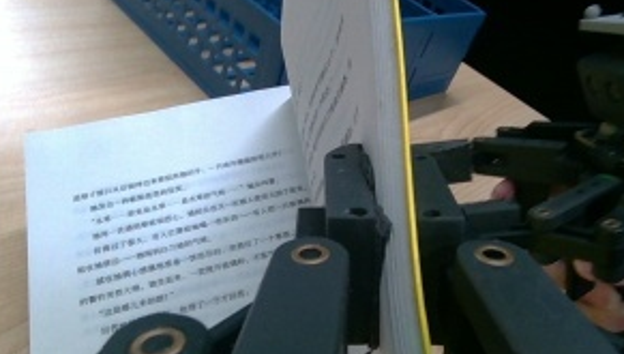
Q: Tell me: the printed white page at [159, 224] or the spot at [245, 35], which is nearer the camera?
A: The printed white page at [159, 224]
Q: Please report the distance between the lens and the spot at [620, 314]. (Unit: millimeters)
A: About 204 millimeters
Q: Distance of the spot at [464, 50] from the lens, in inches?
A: About 17.9 inches
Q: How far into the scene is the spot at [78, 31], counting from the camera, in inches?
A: About 15.3 inches
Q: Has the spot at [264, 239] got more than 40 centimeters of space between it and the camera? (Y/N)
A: N
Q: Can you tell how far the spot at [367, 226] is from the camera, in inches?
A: About 3.3 inches
